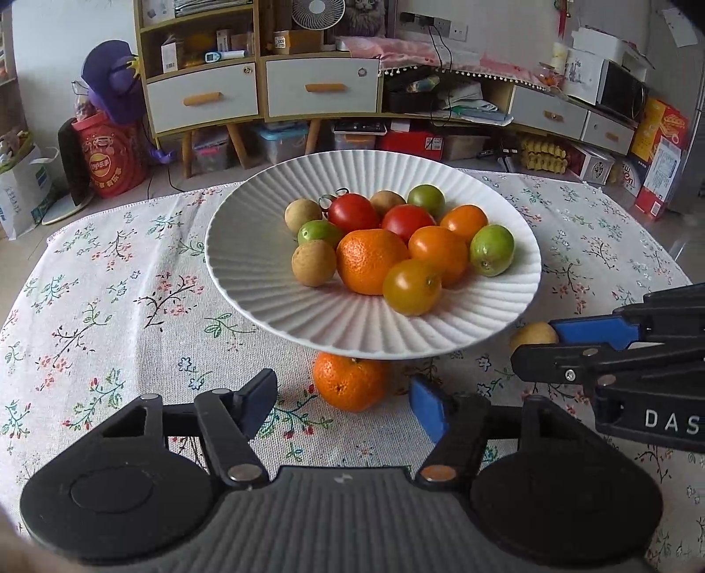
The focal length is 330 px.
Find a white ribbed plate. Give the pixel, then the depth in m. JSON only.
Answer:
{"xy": [264, 273], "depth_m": 0.181}

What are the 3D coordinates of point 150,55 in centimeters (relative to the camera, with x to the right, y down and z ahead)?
(-61.2, -78.6, 68.6)

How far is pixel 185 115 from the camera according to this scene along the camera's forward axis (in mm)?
843

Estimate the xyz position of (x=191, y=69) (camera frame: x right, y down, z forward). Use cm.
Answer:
(-46.4, -70.8, 73.8)

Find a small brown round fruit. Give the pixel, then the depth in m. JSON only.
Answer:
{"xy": [532, 336], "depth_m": 0.142}

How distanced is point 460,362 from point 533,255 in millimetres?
80

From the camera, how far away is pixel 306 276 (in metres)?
0.18

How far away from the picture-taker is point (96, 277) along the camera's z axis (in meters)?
0.22

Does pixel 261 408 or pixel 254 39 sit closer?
pixel 261 408

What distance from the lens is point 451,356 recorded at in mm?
177

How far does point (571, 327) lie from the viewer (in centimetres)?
14.2

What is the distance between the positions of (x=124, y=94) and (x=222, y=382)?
45.77 inches

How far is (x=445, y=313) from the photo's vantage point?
0.16 meters

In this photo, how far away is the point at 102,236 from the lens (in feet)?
0.85

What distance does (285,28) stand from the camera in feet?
2.59

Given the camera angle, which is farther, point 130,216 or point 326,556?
point 130,216

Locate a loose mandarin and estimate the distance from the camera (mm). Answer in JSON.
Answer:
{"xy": [350, 381], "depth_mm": 141}

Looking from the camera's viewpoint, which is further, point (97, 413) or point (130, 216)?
point (130, 216)

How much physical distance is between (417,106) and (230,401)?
45.25 inches

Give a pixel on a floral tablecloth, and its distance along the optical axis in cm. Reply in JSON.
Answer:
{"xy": [110, 318], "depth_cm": 19.0}

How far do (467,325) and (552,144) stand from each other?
5.109 feet
